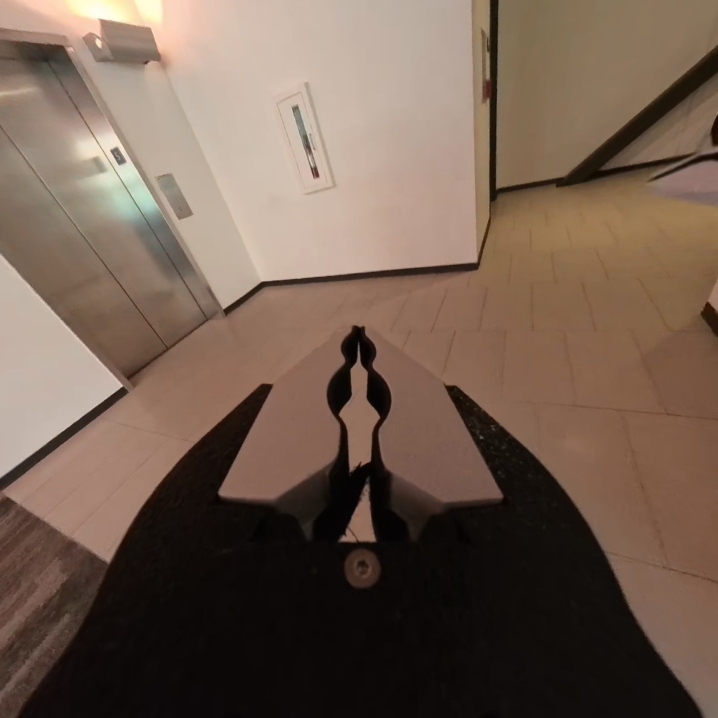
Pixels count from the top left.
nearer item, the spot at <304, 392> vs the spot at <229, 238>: The spot at <304, 392>
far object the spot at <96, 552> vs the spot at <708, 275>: The spot at <708, 275>
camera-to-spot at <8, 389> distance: 1.89 meters
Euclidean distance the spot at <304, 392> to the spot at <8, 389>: 2.83 meters
